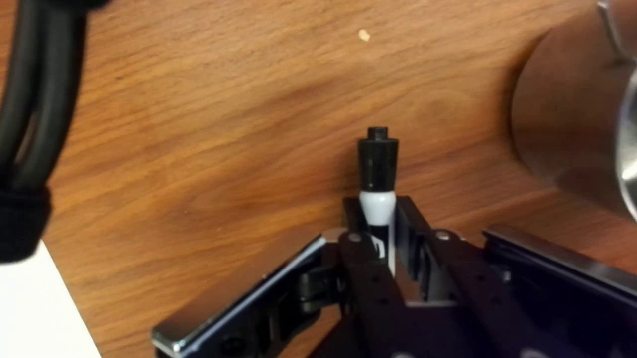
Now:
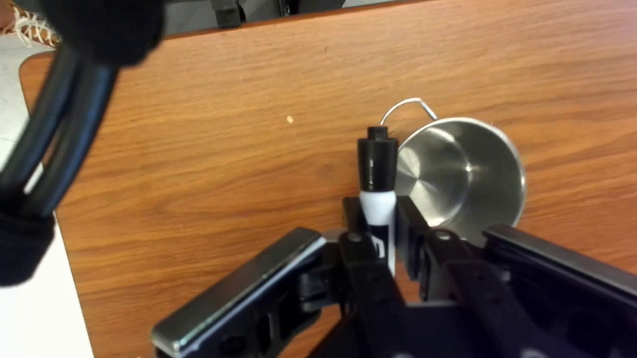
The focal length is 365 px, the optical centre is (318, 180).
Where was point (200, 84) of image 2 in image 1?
[210, 1]
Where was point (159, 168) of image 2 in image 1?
[171, 148]
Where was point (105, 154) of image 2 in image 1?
[90, 138]
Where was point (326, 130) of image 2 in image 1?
[422, 43]
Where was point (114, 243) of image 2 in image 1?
[128, 267]
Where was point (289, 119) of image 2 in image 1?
[360, 35]
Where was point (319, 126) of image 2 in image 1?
[410, 38]
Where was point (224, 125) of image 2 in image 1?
[257, 62]
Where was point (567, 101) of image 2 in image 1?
out of view
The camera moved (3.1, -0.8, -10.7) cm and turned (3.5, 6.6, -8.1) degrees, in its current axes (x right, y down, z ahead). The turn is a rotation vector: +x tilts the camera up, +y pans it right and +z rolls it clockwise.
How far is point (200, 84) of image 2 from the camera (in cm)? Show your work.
Same point in image 1: (210, 1)
Lens distortion: small
With the camera's turn undone = (210, 1) rotated by (-3.5, -6.6, 8.1) degrees = (192, 5)
Shift in y = 5 - 84 = -79 px
Pixels from centre = 5 - 180 = -175 px
Depth = (focal length * move down - pixels from centre * move ahead) / shift = (365 * (-0.8) - (-175) * (-10.7)) / (-79) = (-292 - 1872.5) / (-79) = -2164.5 / (-79) = 27.4 cm
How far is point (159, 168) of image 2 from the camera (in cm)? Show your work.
Same point in image 1: (171, 148)
Lens distortion: small
With the camera's turn undone = (171, 148) rotated by (-3.5, -6.6, 8.1) degrees = (125, 145)
Shift in x = 125 - 159 = -34 px
Pixels from centre = 125 - 318 = -193 px
Depth = (focal length * move right - pixels from centre * move ahead) / shift = (365 * 3.1 - (-193) * (-10.7)) / (-34) = (1131.5 - 2065.1) / (-34) = -933.6 / (-34) = 27.5 cm
